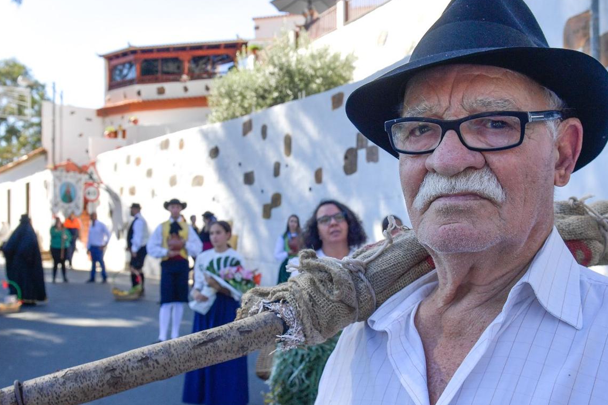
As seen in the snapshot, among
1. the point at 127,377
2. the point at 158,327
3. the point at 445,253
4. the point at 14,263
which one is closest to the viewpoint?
the point at 127,377

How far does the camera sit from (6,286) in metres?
13.4

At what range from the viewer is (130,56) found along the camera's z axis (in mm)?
35574

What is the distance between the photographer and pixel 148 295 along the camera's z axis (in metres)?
13.5

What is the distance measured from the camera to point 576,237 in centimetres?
185

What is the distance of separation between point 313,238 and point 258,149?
22.9 ft

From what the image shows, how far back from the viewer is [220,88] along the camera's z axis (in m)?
15.4

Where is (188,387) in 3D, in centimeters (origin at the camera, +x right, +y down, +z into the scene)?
(-99, 160, 611)

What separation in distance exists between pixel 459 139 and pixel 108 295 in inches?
508

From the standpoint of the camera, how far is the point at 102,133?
30.2m

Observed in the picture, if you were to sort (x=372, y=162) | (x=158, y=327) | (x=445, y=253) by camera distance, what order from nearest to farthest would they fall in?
(x=445, y=253) < (x=372, y=162) < (x=158, y=327)

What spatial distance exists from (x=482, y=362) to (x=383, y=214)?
6.40 metres

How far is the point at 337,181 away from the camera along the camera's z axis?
8875 mm

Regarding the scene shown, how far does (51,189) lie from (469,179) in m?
21.2

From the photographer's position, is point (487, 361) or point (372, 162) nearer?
point (487, 361)

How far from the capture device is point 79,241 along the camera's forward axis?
68.8 feet

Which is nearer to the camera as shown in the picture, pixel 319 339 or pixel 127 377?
pixel 127 377

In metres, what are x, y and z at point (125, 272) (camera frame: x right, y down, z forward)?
(-4.47, 1.77, 17.95)

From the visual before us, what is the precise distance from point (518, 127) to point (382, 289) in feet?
1.53

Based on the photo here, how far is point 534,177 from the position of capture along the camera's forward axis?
53.3 inches

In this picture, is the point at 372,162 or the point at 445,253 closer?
the point at 445,253

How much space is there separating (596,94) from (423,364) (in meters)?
0.67

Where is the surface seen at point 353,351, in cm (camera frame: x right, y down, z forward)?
(11, 33, 154)
